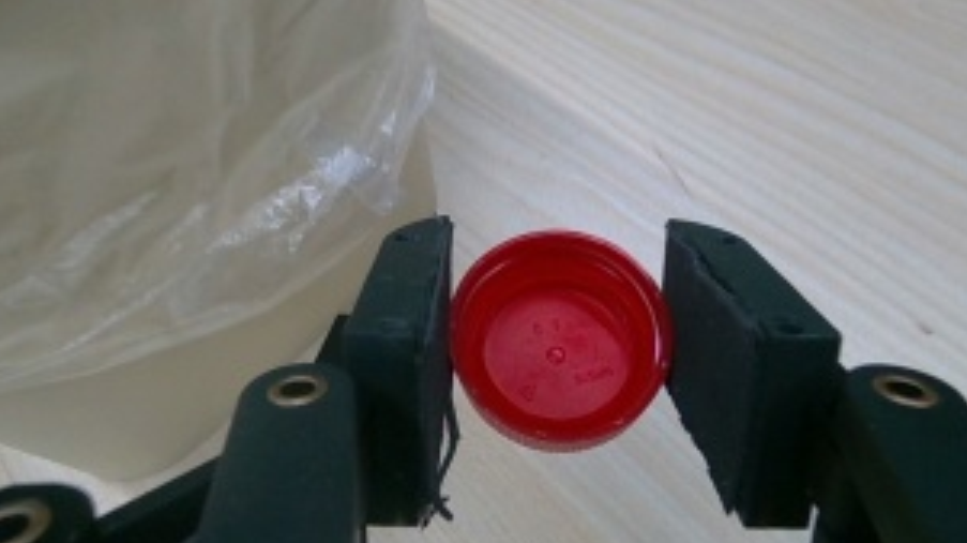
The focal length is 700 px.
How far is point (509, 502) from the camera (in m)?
0.186
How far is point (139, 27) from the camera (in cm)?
11.2
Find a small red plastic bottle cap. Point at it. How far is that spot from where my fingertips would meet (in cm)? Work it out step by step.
Where the fingertips would meet: at (552, 268), depth ≈ 11.2 cm
Small red plastic bottle cap: at (560, 332), depth ≈ 9.5 cm
Ahead = object depth − fingertip depth = 9.5 − 11.2 = -1.7 cm
Right of the fingertips ≈ 0.0 cm
Down from the fingertips ≈ 0.8 cm
Total distance = √(ahead² + right² + down²) = √((-1.7)² + 0.0² + 0.8²) = 1.9 cm
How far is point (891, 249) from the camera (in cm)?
22.0
